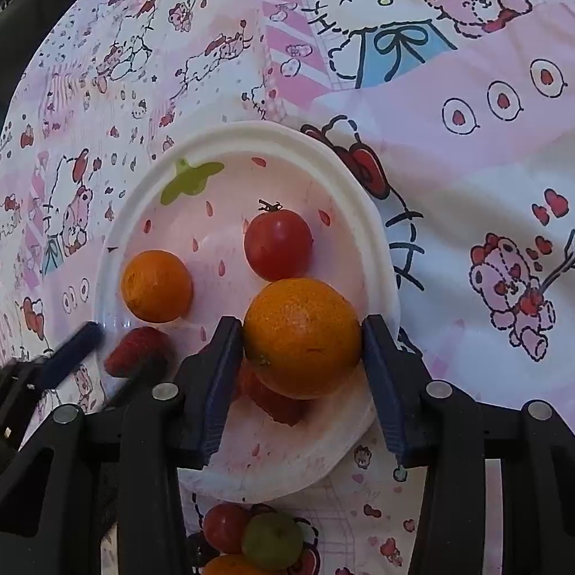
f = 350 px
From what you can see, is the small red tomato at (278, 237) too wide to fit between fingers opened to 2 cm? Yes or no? yes
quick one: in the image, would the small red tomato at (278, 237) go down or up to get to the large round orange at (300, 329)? down
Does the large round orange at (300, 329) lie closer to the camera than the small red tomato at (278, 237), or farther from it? closer
